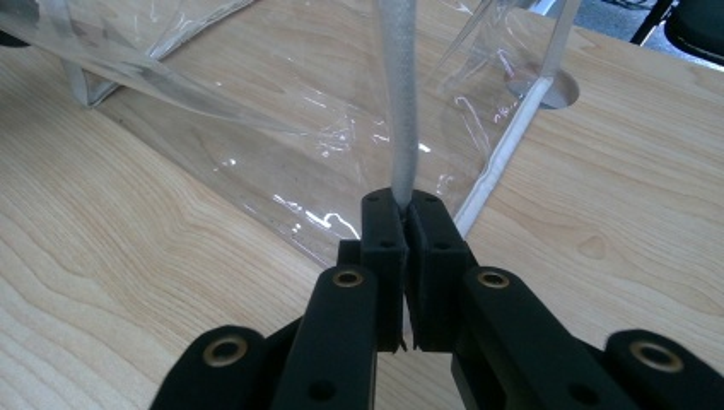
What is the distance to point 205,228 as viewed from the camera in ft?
0.625

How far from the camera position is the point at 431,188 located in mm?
205

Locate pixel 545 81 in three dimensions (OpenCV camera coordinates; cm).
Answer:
(12.6, -8.5, 25.3)

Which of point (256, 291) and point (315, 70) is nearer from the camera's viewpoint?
point (256, 291)

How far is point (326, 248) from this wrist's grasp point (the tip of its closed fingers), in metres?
0.078

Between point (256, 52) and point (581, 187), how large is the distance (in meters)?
0.234

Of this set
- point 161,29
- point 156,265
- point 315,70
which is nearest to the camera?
point 156,265

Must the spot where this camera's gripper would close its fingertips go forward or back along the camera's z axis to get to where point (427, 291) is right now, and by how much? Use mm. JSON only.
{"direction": "back", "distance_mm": 33}

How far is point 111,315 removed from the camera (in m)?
0.166

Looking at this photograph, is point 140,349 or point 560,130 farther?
point 560,130

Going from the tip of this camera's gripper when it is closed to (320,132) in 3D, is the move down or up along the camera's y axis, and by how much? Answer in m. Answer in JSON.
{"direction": "up", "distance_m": 0.051}

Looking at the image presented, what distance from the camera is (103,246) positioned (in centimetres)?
18.5

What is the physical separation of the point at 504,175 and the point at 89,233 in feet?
0.735

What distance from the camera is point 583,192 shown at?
20.4 centimetres

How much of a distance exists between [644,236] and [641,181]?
3.7 centimetres

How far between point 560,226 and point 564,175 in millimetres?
36

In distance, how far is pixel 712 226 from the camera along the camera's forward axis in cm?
19.3

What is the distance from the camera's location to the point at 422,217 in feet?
0.305

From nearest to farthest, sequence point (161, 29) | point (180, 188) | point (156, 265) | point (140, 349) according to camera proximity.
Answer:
point (140, 349), point (156, 265), point (180, 188), point (161, 29)

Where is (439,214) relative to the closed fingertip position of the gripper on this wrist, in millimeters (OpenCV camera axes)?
(11, -4, -18)

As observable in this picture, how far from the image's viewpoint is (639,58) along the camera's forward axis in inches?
10.71

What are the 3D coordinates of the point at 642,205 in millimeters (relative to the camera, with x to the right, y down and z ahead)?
(153, 1, 200)

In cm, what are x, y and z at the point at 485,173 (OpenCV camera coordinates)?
(7.0, -1.8, 20.9)

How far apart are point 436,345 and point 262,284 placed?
0.112 meters

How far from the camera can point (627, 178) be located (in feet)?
0.689

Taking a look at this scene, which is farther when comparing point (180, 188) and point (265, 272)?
point (180, 188)

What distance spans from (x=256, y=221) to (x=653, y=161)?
0.230 metres
